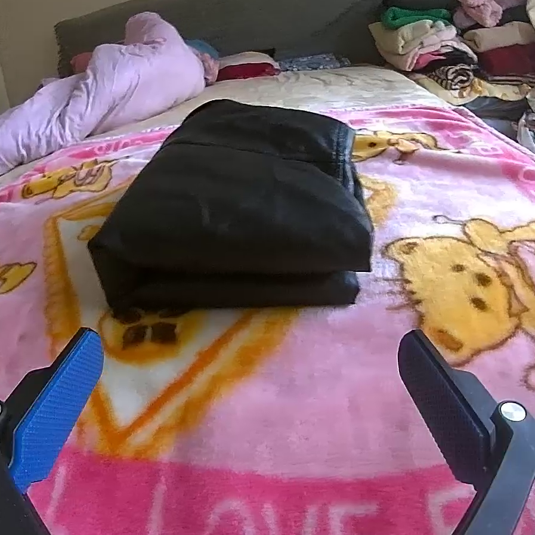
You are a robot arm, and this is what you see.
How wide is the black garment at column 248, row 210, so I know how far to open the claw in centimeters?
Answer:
19.2
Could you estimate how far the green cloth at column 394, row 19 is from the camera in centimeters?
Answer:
143.1
